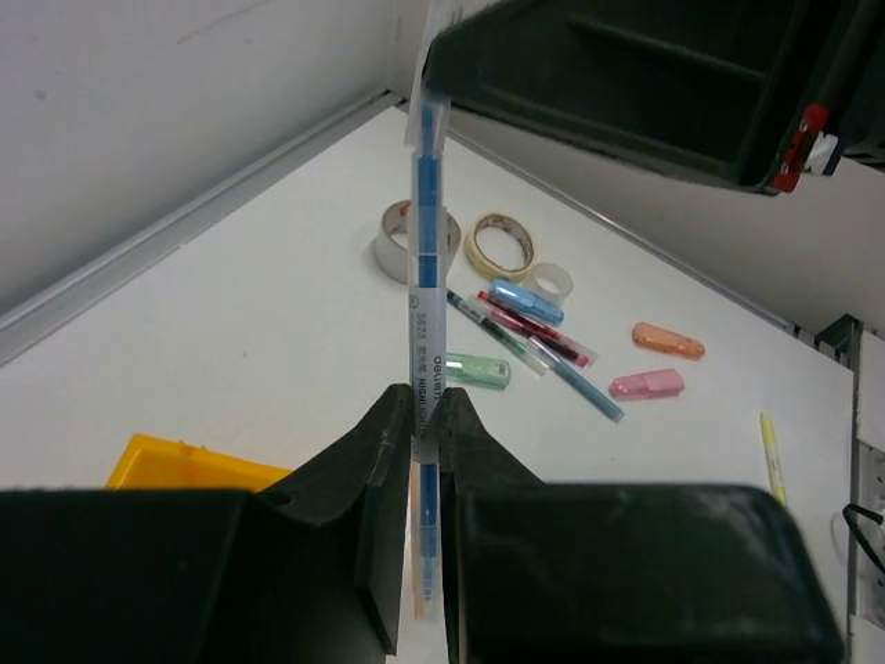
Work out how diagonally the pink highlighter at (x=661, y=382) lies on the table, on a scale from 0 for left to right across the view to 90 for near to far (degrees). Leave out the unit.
12

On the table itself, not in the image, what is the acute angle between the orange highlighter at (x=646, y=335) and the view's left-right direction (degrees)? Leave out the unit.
14

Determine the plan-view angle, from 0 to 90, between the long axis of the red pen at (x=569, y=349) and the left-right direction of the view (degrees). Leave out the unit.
26

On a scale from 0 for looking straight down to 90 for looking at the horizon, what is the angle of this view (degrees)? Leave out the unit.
39

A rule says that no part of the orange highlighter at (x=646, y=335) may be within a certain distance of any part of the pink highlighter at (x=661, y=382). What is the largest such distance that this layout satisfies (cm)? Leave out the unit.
3.0

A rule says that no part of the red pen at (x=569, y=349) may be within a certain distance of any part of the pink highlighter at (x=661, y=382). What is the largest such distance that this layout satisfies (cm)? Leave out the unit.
2.9

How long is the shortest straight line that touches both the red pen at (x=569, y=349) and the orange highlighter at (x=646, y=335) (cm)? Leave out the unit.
6.0

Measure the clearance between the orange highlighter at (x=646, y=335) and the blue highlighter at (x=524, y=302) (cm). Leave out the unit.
8.4

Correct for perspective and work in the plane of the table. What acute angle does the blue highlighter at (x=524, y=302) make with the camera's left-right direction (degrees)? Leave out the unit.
19

